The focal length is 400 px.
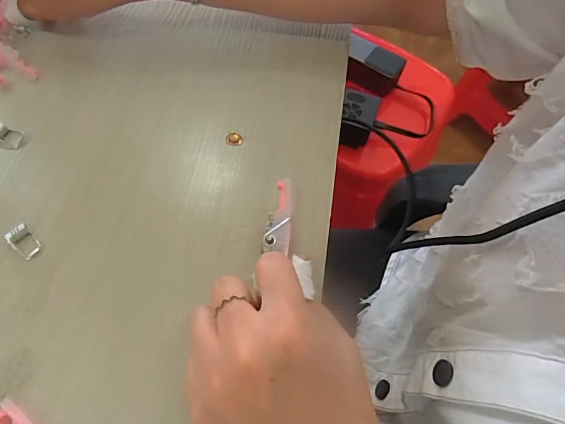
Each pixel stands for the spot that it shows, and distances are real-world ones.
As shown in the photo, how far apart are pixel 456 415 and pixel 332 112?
20.7 cm

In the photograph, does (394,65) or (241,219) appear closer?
(241,219)

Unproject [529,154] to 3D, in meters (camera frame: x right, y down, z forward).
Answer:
(0.133, -0.032, 0.229)

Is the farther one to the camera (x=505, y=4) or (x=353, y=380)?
(x=505, y=4)

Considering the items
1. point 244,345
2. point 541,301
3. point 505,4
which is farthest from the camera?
point 505,4

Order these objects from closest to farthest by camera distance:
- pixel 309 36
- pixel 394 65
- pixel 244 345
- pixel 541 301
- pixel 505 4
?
pixel 244 345 < pixel 541 301 < pixel 505 4 < pixel 309 36 < pixel 394 65

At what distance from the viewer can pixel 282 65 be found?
32.1cm

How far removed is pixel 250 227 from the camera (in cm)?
26.0

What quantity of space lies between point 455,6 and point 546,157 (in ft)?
0.37

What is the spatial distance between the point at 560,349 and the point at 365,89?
54.2 centimetres

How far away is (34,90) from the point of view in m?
0.30

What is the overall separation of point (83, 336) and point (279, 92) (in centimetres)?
21.9

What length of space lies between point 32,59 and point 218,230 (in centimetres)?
22.3

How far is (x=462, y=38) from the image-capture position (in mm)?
278

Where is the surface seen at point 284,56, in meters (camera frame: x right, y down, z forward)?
(0.000, -0.130, 0.327)

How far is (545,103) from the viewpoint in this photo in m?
0.24

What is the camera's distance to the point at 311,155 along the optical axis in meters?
0.29

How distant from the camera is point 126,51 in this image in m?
0.33

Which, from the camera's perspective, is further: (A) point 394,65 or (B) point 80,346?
(A) point 394,65

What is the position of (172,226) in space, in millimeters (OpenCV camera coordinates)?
(-74, 9, 260)

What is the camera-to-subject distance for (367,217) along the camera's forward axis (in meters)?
0.67

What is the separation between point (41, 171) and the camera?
0.27m

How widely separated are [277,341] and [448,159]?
1.12 meters
